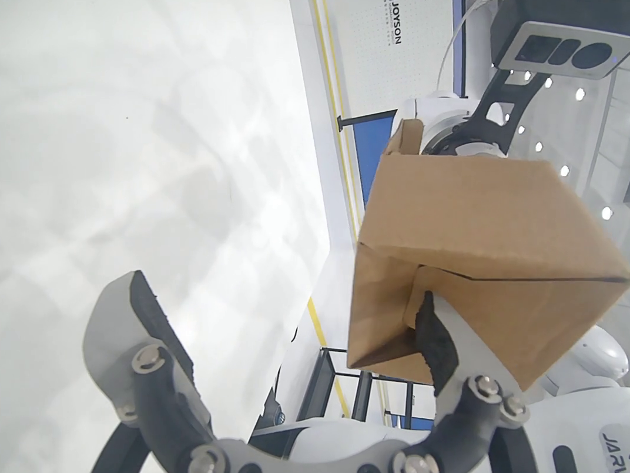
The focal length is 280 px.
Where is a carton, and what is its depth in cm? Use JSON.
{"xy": [483, 227], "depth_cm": 9.3}
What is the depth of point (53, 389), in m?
0.172
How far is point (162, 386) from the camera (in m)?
0.067
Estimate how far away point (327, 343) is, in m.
2.552
